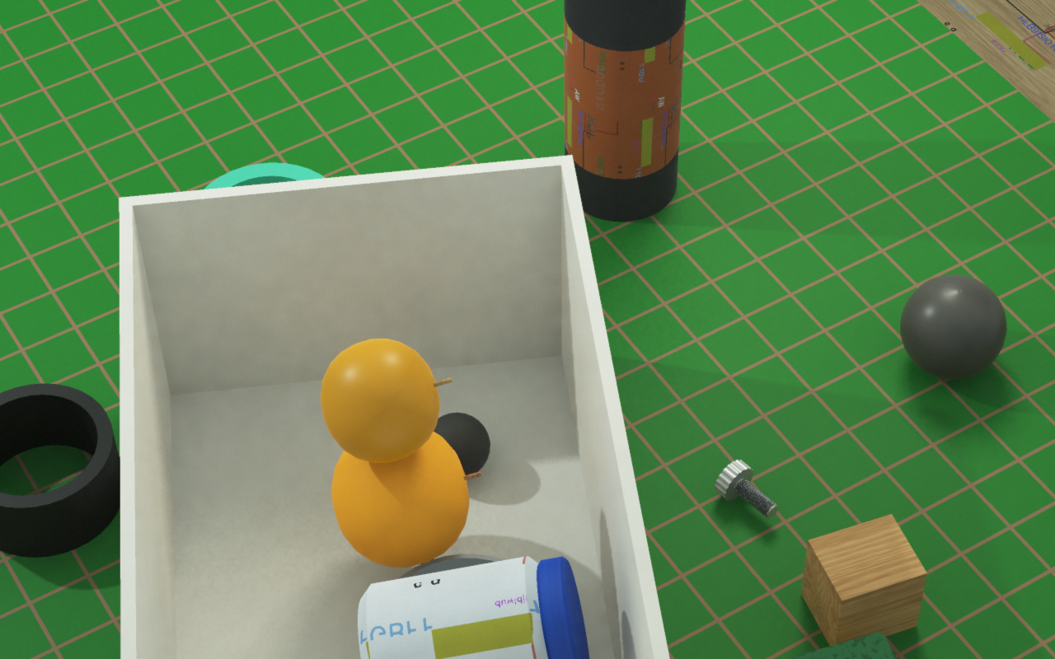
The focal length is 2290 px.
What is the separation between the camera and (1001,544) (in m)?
1.341

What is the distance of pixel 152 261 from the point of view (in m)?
1.333

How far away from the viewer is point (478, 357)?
1430 millimetres

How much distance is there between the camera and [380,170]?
5.107ft

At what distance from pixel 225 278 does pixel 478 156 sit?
0.273m

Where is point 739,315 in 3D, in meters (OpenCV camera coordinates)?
(0.136, -0.009, 1.464)

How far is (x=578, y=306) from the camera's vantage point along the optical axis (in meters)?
1.297

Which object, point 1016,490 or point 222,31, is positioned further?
point 222,31

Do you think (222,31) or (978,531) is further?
(222,31)

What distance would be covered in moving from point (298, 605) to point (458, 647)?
18.4 cm

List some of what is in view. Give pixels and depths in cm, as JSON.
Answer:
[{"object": "ball", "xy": [953, 326], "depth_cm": 137.9}]

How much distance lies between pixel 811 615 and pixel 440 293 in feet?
0.963

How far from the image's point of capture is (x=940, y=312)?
1383mm

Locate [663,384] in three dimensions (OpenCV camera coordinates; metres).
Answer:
(0.085, 0.034, 1.426)

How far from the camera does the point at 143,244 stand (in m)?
1.321

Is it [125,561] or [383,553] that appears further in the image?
[383,553]

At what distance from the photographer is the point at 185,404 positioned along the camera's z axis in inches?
55.79

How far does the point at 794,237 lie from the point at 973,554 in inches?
10.72
